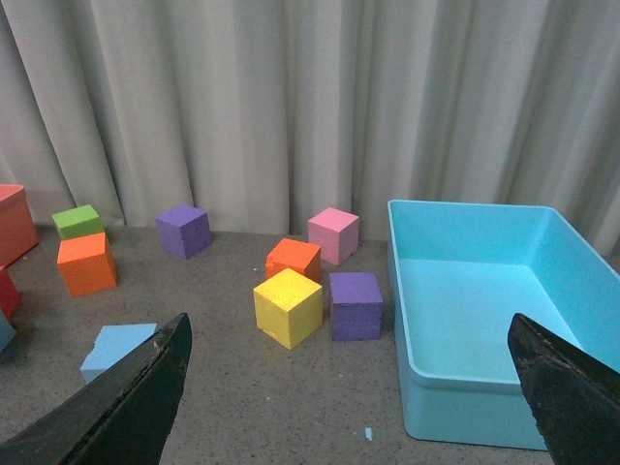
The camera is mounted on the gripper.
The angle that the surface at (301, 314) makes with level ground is 90 degrees.
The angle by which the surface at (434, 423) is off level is 85 degrees.
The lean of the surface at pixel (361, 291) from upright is 89 degrees.
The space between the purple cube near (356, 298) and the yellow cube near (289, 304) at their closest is 0.9 centimeters.
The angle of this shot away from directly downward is 60 degrees.
